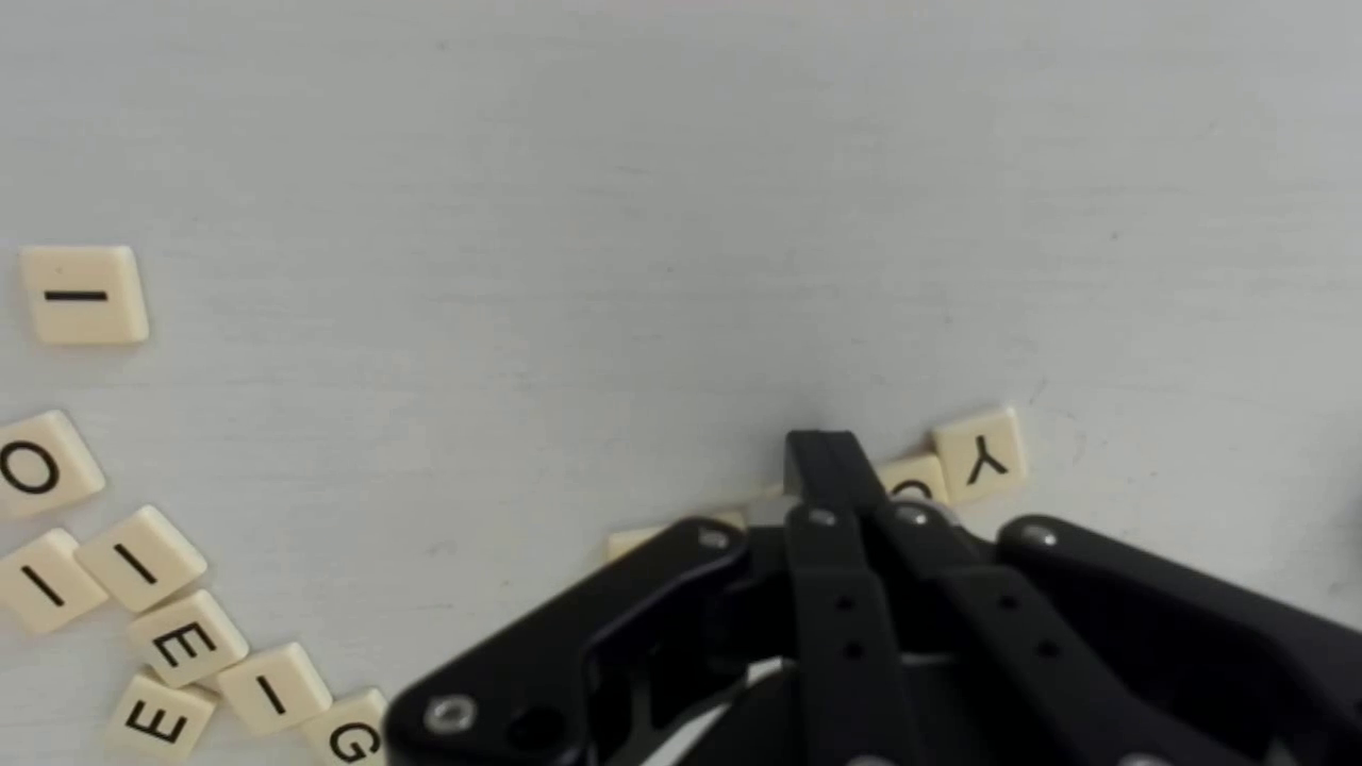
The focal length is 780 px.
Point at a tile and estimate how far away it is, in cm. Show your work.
Location: (82, 283)
Endpoints: (84, 247), (84, 344)
Apparent size = 344 - 247 = 97 px
True size ≈ 1.9 cm
Depth = focal length × true size / apparent size = 780 × 1.9 / 97 = 15.3 cm
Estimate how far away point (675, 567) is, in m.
0.112
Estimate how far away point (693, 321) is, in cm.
16.4
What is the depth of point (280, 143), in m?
0.146
